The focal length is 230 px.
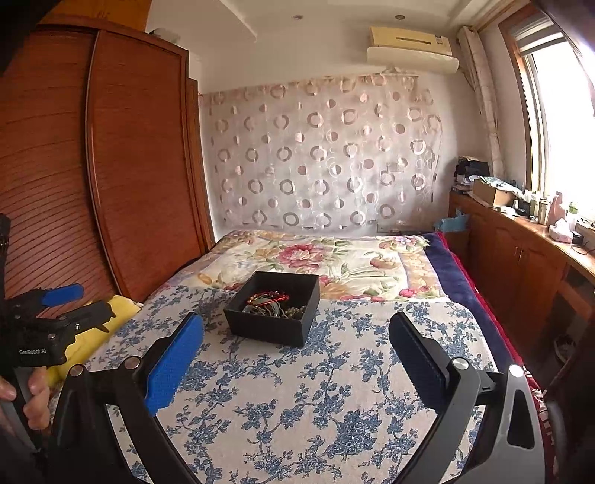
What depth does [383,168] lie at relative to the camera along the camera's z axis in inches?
75.13

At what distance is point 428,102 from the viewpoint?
1535 millimetres

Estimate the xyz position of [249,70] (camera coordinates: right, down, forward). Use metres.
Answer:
(-0.473, -1.836, 1.759)

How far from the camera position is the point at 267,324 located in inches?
12.74

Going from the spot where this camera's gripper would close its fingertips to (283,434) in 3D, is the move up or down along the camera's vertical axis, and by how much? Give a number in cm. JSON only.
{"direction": "down", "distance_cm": 16.9}

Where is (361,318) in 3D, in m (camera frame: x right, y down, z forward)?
(0.113, 0.117, 0.372)

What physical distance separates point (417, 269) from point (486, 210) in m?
0.902

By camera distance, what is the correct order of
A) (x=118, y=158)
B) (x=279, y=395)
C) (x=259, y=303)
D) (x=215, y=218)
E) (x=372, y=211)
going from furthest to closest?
(x=215, y=218), (x=372, y=211), (x=118, y=158), (x=259, y=303), (x=279, y=395)

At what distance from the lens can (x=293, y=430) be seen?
202 millimetres

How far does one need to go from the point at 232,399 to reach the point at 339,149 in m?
2.080

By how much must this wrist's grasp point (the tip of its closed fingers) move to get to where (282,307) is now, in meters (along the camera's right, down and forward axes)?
(-0.026, 0.064, 0.272)

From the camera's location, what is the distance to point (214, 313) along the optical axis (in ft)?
1.378

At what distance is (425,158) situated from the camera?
175.1cm

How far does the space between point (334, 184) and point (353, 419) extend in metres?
2.056

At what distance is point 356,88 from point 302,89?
49.5cm

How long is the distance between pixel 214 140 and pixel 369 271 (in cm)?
202.4

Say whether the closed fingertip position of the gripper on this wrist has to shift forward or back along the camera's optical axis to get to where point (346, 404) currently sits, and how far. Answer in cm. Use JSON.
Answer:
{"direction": "forward", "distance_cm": 9.8}

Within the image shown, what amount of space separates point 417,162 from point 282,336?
2076mm

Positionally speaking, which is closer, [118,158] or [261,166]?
[118,158]

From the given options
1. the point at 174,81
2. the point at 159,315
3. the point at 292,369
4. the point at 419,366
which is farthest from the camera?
the point at 174,81

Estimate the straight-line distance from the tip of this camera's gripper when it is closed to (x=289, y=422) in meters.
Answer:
0.182

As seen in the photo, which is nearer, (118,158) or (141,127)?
(118,158)

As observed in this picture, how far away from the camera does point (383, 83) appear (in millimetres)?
1572

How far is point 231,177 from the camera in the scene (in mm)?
2233

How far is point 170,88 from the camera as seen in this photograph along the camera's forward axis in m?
0.950

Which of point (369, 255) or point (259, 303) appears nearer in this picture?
point (259, 303)

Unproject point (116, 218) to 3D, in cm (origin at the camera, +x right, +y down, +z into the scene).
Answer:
(-79.5, -14.3, 77.7)
